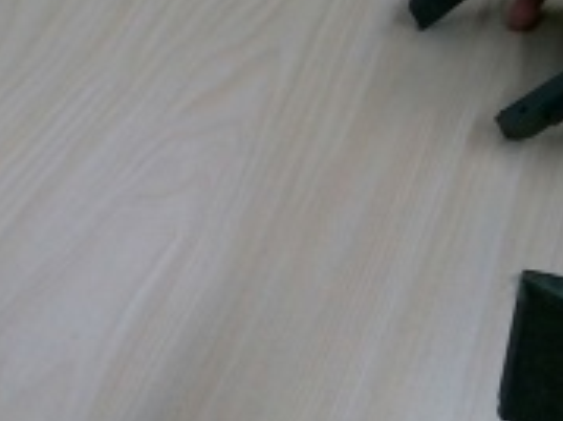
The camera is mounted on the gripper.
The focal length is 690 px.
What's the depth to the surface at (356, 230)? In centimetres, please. 29.7 centimetres
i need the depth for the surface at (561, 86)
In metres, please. 0.322 metres
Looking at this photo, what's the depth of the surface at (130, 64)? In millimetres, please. 332 millimetres
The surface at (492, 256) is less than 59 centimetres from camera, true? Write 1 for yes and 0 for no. 1
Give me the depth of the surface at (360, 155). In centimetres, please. 32.4 centimetres
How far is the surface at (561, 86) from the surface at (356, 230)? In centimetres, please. 11.1 centimetres
